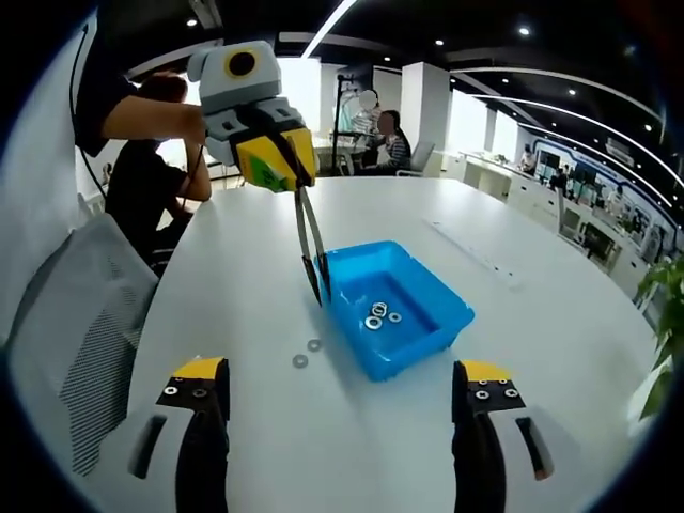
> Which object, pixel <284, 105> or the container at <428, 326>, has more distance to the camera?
The container at <428, 326> is deeper.
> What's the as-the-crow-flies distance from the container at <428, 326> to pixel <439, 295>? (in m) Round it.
They're about 0.04 meters apart.
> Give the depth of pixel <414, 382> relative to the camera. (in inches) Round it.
It's about 8 inches away.
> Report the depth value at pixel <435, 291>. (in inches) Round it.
Around 10 inches.
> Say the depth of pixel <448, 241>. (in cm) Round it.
The depth is 45 centimeters.
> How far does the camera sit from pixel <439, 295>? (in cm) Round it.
It's 25 centimeters away.
